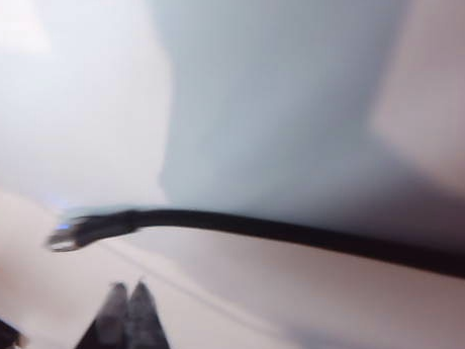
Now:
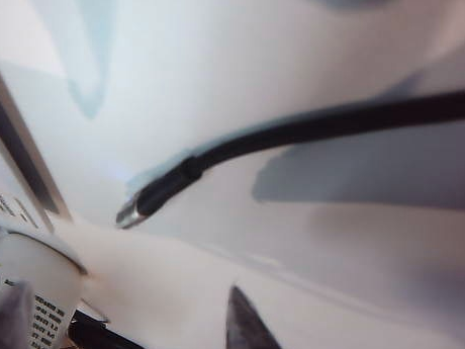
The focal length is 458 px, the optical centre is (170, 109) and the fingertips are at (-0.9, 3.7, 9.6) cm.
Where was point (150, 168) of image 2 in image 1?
[92, 206]
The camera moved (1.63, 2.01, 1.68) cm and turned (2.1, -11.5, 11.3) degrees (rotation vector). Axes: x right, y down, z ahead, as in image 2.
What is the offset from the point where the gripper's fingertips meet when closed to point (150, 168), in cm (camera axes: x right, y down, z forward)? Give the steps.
In image 1: (92, 206)
Lens distortion: small
With the camera's turn undone = (92, 206) rotated by (-2.1, 11.5, -11.3) degrees = (206, 227)
Disparity in y = 227 − 168 = 59 px
Pixels from centre = 227 − 109 = 118 px
Depth = (focal length × move down − pixels from centre × move ahead) ÷ disparity = (458 × 2.01 − 118 × 1.68) ÷ 59 = (920.58 − 198.24) ÷ 59 = 722.34 ÷ 59 = 12.2 cm
Right of the camera = (x − centre x) × depth ÷ focal length = (150 − 170) × 12.2 ÷ 458 = -0.5 cm
Down from the camera = (y − centre y) × depth ÷ focal length = (168 − 109) × 12.2 ÷ 458 = 1.6 cm
Offset = (right, down, depth) − fingertips = (-0.5, 1.6, 12.2) − (-0.9, 3.7, 9.6) = (0.4, -2.1, 2.6) cm
Between the fingers? no
